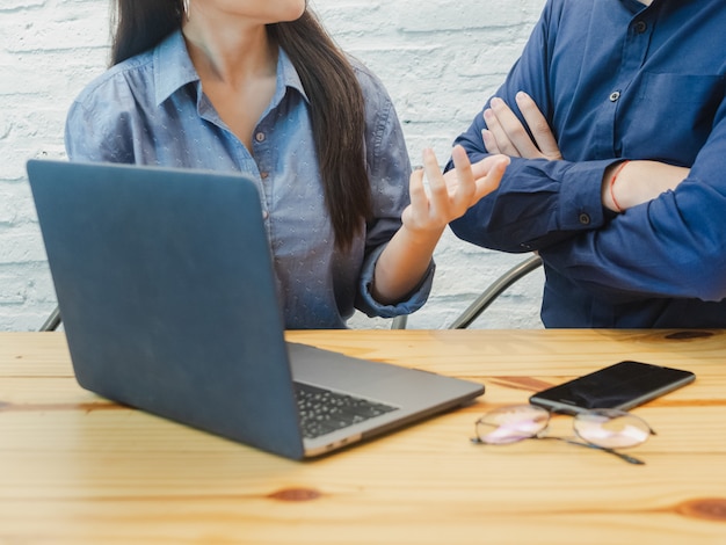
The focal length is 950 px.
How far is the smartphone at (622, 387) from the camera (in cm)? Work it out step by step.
Opposite edges: (529, 401), (695, 375)
Real size parallel to the image plane: about 16.6 cm
Apparent size = sqrt((695 - 529)^2 + (401 - 375)^2) = 168 px
Distance = focal length * real size / apparent size = 950 * 16.6 / 168 = 93.9 cm
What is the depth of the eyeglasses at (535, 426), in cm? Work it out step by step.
Opposite edges: (477, 419), (644, 442)
Real size parallel to the image plane: about 14.6 cm
Apparent size = sqrt((644 - 477)^2 + (442 - 419)^2) = 169 px
Distance = focal length * real size / apparent size = 950 * 14.6 / 169 = 82.1 cm
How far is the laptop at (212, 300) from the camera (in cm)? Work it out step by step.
Opposite edges: (45, 245), (484, 389)
Real size parallel to the image plane: about 39.1 cm
Apparent size = sqrt((484 - 45)^2 + (389 - 245)^2) = 462 px
Distance = focal length * real size / apparent size = 950 * 39.1 / 462 = 80.4 cm
